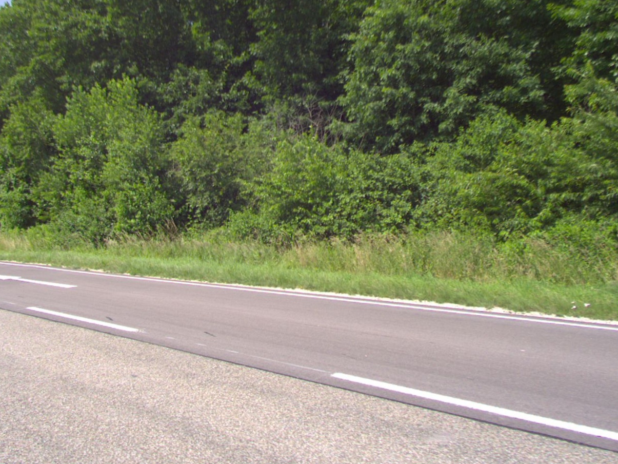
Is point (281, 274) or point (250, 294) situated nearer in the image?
point (250, 294)

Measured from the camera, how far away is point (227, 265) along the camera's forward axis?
14.9 m

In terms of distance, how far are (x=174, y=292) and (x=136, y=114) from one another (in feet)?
38.5

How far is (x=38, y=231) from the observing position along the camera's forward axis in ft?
81.6

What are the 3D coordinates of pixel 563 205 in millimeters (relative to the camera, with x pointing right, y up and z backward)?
(5868, 627, -12947)

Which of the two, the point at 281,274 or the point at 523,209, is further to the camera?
the point at 523,209

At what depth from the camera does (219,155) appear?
20438mm

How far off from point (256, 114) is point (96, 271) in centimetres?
2217

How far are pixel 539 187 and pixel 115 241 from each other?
50.9 feet

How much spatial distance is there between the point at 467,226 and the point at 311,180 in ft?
14.8

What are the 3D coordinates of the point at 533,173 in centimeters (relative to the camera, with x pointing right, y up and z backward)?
(530, 137, -1317)

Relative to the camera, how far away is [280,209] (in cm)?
1670

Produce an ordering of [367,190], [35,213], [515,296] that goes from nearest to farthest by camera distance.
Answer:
[515,296]
[367,190]
[35,213]

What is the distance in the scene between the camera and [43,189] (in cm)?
2345

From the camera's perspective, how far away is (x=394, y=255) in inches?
493

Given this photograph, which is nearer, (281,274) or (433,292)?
(433,292)

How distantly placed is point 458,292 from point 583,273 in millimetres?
2943

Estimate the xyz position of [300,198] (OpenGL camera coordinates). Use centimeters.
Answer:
(-29, 104, -1620)

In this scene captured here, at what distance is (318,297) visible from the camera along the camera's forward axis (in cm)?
959

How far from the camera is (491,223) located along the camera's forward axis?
1277 cm

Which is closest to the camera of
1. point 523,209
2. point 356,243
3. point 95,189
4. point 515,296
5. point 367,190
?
point 515,296

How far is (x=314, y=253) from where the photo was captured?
1359 centimetres

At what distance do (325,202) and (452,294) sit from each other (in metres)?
7.46
